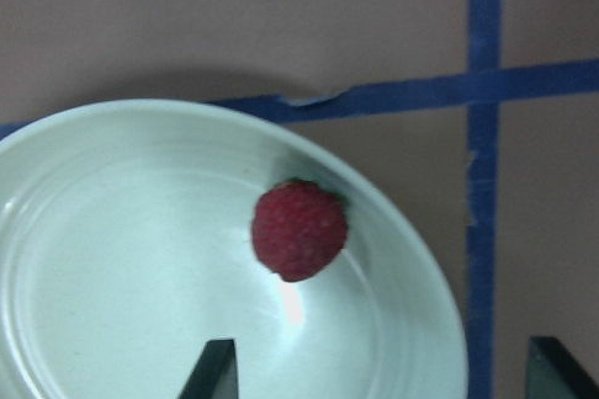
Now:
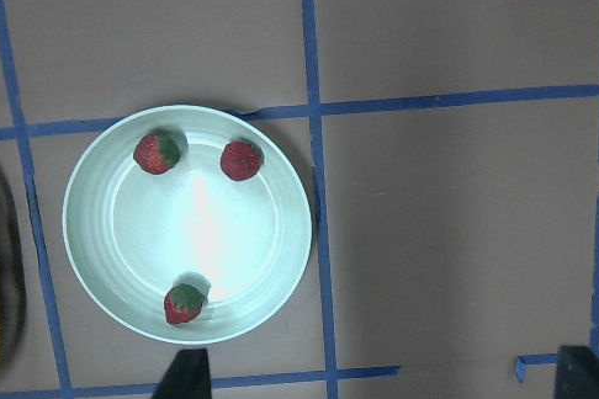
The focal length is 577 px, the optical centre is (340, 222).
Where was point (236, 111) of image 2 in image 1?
[279, 100]
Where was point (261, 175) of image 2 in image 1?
[348, 252]
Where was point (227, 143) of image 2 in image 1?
[267, 185]
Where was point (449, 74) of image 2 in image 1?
out of view
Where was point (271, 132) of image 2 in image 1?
[368, 151]
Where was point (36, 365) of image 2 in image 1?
out of view
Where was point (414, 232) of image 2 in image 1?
out of view
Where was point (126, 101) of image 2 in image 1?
[25, 84]
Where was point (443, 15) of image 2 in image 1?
out of view
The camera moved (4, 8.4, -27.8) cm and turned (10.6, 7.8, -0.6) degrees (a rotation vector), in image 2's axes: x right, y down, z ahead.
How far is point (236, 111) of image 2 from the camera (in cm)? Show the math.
In image 1: (279, 100)
Lens distortion: small
Without the rotation = (279, 100) rotated by (-10.6, -7.8, 0.6) degrees = (201, 206)
Parallax in y = 206 - 111 = 95 px
Pixels from centre = 206 - 222 = -16 px
Depth = (focal length * move down - pixels from centre * move ahead) / parallax = (577 * 8.4 - (-16) * (-27.8)) / 95 = (4846.8 - 444.8) / 95 = 4402 / 95 = 46.3 cm
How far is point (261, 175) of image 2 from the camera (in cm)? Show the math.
In image 1: (348, 252)
Lens distortion: small
Without the rotation = (348, 252) rotated by (-10.6, -7.8, 0.6) degrees = (267, 362)
Parallax in y = 362 - 175 = 187 px
Pixels from centre = 362 - 222 = 140 px
Depth = (focal length * move down - pixels from centre * move ahead) / parallax = (577 * 8.4 - 140 * (-27.8)) / 187 = (4846.8 - (-3892)) / 187 = 8738.8 / 187 = 46.7 cm
